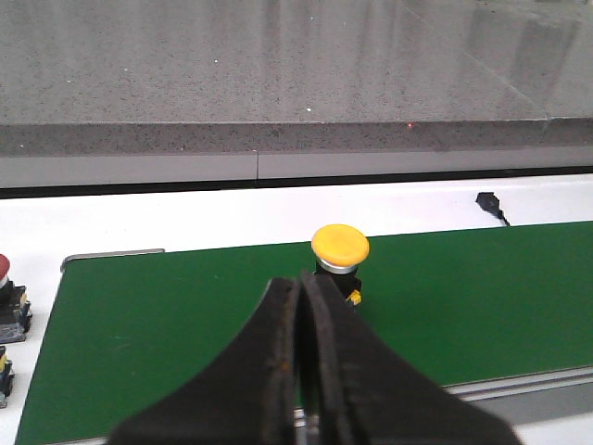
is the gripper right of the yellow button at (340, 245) No.
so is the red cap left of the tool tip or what Yes.
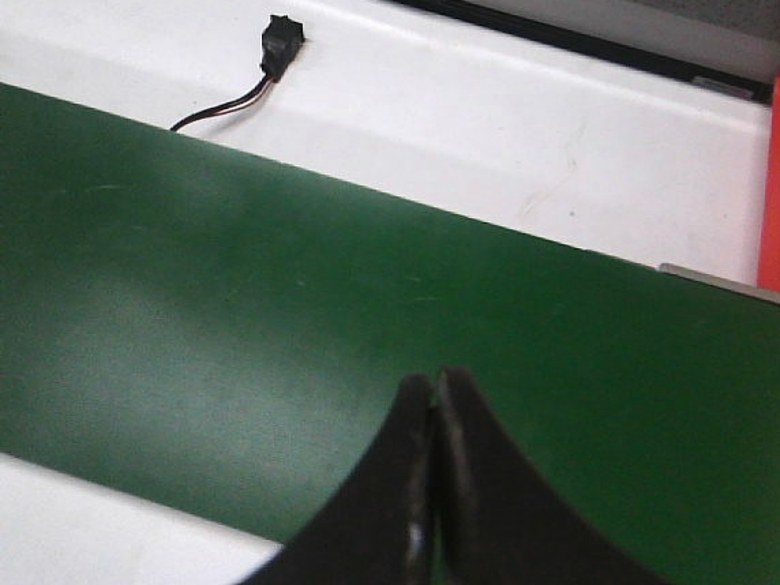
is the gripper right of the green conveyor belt Yes.
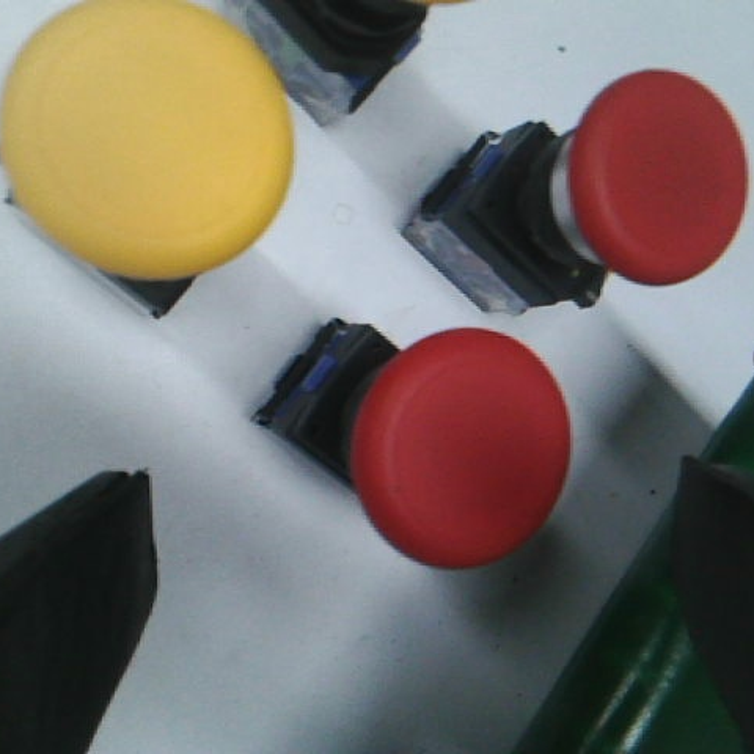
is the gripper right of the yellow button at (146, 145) Yes.
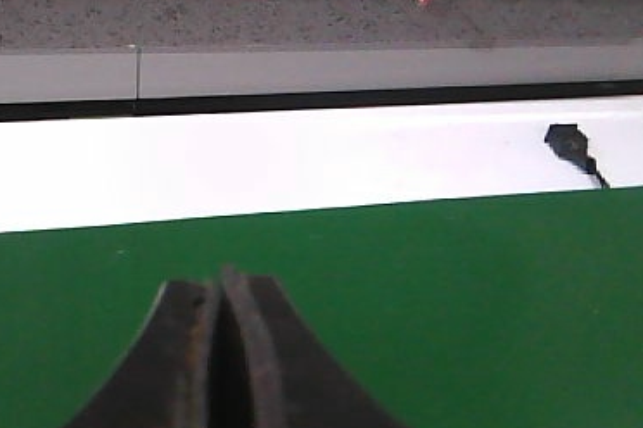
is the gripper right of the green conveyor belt No.
